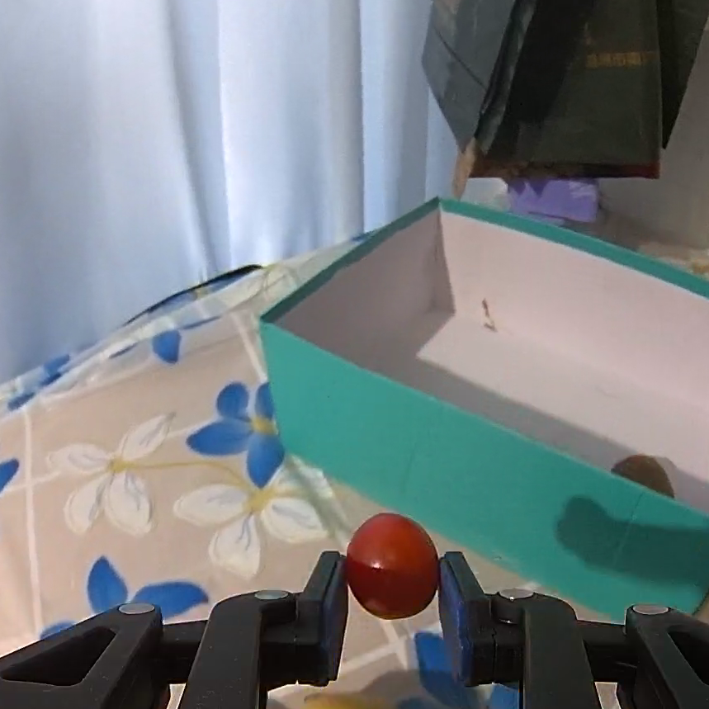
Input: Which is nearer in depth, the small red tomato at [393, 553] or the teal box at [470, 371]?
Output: The small red tomato.
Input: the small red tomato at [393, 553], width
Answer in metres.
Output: Roughly 0.020 metres.
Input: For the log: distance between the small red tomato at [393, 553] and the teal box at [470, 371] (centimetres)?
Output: Roughly 35.9 centimetres.
